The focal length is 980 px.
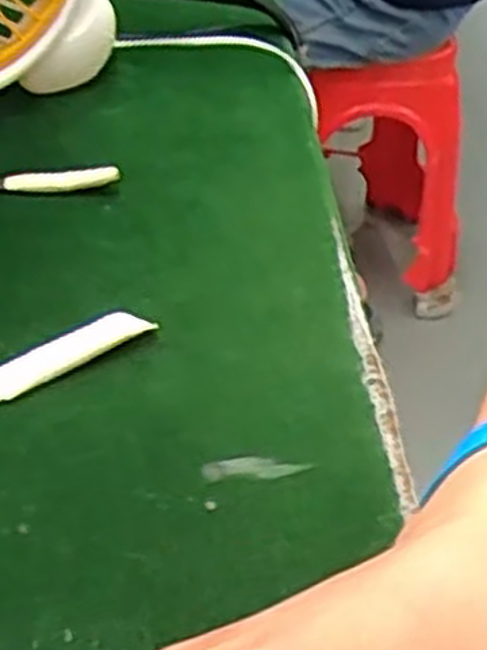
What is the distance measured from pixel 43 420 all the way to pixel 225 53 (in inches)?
13.40

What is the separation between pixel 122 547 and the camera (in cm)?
34.8

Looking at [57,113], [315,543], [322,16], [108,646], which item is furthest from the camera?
[322,16]

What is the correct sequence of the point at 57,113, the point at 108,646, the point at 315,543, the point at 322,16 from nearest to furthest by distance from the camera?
the point at 108,646, the point at 315,543, the point at 57,113, the point at 322,16

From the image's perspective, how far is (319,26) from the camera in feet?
4.27

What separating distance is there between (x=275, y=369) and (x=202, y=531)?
0.315 ft

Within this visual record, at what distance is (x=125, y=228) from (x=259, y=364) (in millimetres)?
117

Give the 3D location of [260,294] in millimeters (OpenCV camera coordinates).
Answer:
(8, -14, 468)

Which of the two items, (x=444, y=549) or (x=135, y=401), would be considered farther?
(x=135, y=401)

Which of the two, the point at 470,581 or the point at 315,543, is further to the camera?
the point at 315,543

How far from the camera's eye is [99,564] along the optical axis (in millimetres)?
342

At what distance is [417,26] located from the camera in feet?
4.50

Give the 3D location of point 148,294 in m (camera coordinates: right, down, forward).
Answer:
(-0.044, -0.014, 0.459)

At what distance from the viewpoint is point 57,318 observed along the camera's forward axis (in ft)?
1.47

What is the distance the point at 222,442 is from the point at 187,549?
0.05 m

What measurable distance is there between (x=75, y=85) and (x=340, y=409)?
325 mm

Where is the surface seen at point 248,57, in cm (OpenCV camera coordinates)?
(0.3, -17.2, 65.0)

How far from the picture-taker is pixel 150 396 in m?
0.41

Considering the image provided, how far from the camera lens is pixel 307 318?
45.5cm

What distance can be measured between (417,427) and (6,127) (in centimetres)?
125.3

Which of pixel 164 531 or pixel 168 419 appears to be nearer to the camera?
pixel 164 531

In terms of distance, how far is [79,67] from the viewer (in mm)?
631

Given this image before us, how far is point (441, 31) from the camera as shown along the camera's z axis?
1.40 meters
